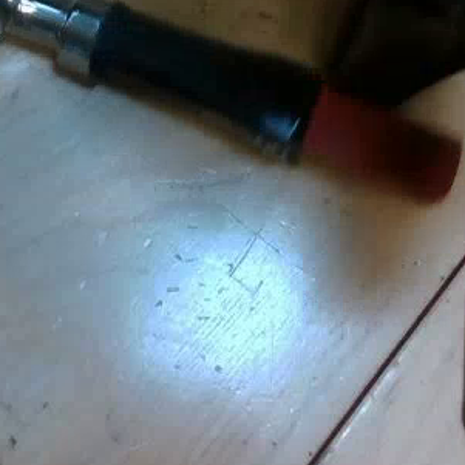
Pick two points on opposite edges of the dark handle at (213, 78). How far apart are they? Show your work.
Physical span ≈ 7.1 cm
Edge pixels: (99, 33), (310, 117)
Span in pixels = sqrt((310 - 99)^2 + (117 - 33)^2) = 227 px
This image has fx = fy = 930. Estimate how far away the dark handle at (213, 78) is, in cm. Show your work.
Distance from the camera = focal length * physical span / span in pixels = 930 * 7.1 / 227 = 29.1 cm
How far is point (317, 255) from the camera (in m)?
0.303
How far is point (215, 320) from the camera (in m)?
0.298
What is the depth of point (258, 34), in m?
0.322
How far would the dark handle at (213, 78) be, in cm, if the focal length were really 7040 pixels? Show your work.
Distance from the camera = focal length * physical span / span in pixels = 7040 * 7.1 / 227 = 220.2 cm
